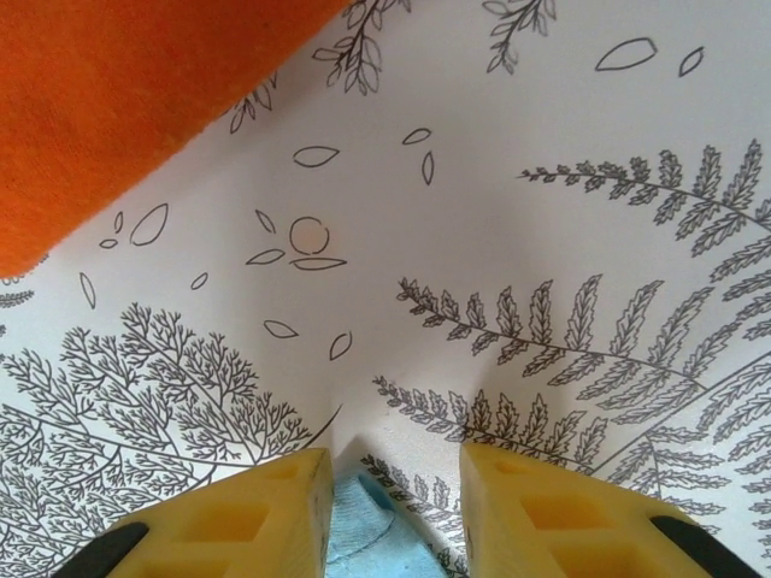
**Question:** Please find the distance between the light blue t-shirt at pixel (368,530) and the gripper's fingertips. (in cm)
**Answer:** 1.6

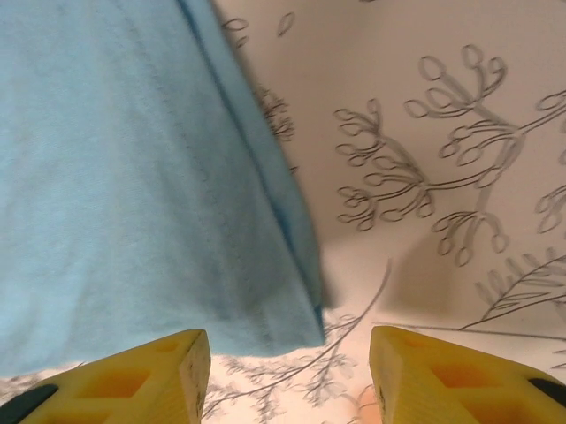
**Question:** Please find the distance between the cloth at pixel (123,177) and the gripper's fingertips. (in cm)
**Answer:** 7.8

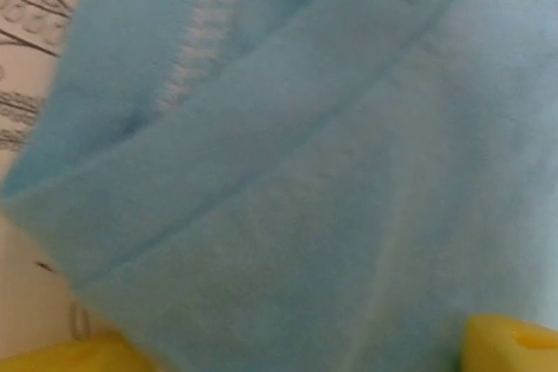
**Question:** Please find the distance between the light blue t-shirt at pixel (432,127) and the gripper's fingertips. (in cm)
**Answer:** 4.3

